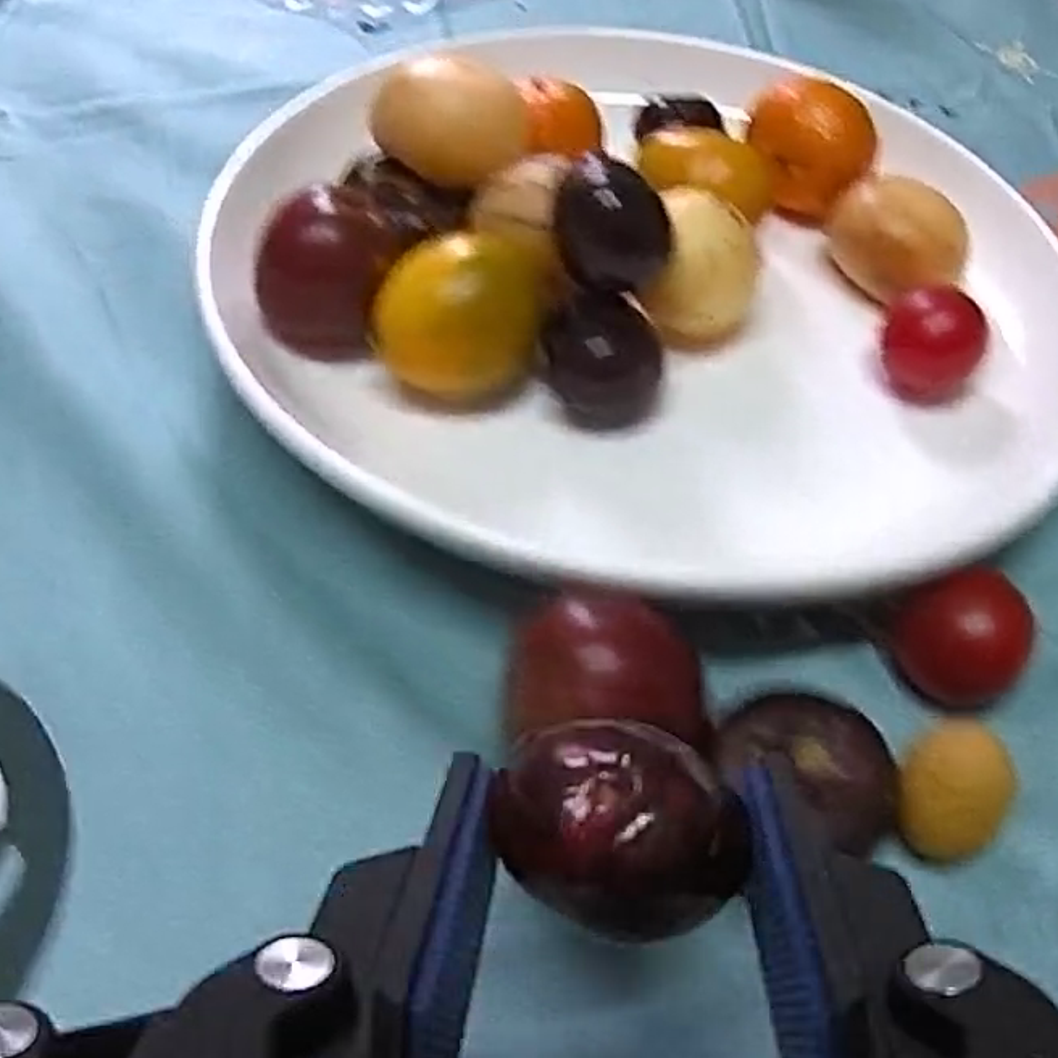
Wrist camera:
Input: Which direction, right or left, must x grow across the image so that the dark plum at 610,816 gets a smaller x than the yellow-green fruit at 958,781?
A) right
B) left
Output: A) right
Input: Suppose the dark plum gets carried past the yellow-green fruit at 958,781 to its far side. Would it go left or right across the image?
A) right
B) left
Output: A) right
Input: If pixel size alone were used to judge real size, would that method overestimate or underestimate the yellow-green fruit at 958,781 relative to the dark plum?
A) underestimate
B) overestimate
Output: A) underestimate
